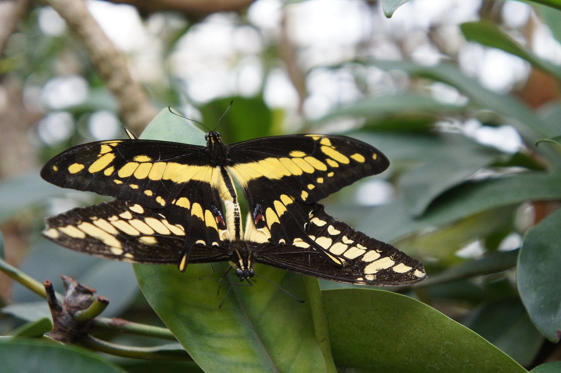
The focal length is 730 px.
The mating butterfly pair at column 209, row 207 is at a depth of 23.7 centimeters.
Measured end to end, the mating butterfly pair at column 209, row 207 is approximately 12.2 centimeters.
